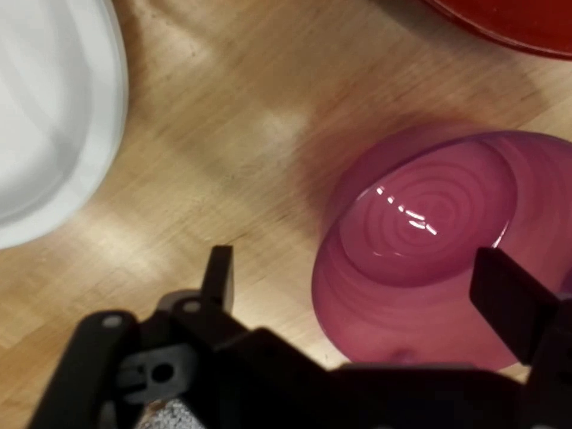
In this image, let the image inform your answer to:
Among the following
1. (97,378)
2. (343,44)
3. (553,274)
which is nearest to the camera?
(97,378)

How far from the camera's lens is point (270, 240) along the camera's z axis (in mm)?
209

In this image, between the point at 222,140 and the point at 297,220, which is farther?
the point at 297,220

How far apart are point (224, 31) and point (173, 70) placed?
0.025 m

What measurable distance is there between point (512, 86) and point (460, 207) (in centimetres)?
5.7

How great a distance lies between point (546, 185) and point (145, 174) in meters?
0.171

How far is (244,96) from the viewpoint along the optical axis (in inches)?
6.82

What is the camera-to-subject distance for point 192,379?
0.377ft

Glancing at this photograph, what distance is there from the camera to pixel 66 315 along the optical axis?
225mm

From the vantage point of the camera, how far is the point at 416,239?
0.700 ft

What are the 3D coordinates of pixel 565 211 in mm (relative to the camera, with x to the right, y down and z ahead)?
(115, -1, 184)

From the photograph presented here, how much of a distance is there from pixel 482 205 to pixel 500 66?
0.208 feet

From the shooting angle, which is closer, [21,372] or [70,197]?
[70,197]

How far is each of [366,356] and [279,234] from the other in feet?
0.221

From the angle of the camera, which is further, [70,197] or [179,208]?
[179,208]

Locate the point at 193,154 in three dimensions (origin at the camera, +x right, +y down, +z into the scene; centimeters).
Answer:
(-3.9, -2.6, 18.4)

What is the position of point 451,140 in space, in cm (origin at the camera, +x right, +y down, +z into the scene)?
(5.7, -2.6, 15.2)

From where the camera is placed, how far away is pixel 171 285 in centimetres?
22.0

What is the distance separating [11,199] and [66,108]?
46mm

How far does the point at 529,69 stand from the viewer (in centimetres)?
17.5

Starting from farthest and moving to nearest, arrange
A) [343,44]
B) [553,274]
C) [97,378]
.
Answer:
[553,274] > [343,44] > [97,378]

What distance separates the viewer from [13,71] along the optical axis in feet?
0.511

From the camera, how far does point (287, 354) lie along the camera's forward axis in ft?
0.291
